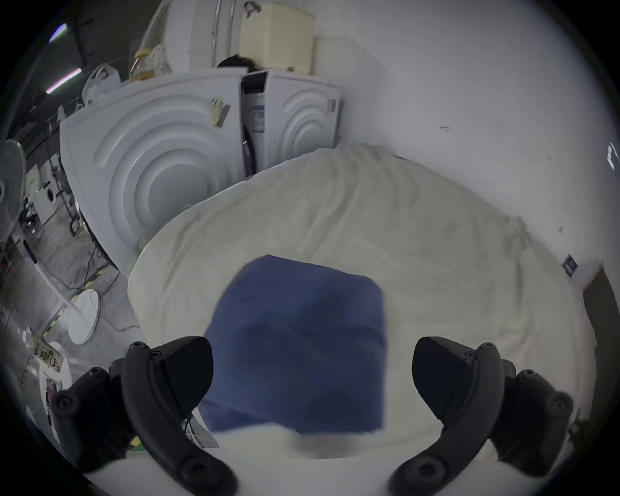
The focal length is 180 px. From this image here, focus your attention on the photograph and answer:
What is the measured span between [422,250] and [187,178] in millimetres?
645

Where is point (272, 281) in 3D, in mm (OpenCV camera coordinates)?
(-50, 43, 234)

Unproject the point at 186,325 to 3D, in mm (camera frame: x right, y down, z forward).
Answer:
(-171, 106, 202)

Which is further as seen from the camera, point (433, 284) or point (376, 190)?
point (376, 190)

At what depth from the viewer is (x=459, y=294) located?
25.1cm

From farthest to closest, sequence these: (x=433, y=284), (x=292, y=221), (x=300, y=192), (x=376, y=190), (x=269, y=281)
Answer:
(x=376, y=190) > (x=300, y=192) > (x=292, y=221) > (x=433, y=284) > (x=269, y=281)

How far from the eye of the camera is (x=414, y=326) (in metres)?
0.21

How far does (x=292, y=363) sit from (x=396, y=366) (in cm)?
12.7

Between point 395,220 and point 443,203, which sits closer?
point 395,220

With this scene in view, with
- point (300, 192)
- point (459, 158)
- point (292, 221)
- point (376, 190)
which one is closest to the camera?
point (292, 221)

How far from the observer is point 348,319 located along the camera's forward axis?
0.21 metres

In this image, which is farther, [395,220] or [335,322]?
[395,220]

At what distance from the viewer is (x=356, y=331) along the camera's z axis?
0.646 ft

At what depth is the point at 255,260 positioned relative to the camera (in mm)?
271

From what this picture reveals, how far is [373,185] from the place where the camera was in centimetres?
50.0

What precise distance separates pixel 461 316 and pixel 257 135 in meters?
0.82

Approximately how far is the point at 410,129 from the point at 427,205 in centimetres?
66.9

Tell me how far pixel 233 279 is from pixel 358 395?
220 mm

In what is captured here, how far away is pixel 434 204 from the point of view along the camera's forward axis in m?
0.48

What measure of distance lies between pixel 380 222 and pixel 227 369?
0.37m

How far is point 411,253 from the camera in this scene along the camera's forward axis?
314 millimetres

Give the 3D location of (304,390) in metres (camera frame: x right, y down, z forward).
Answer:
(-0.005, 0.143, 0.150)

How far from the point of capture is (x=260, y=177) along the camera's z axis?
466 millimetres
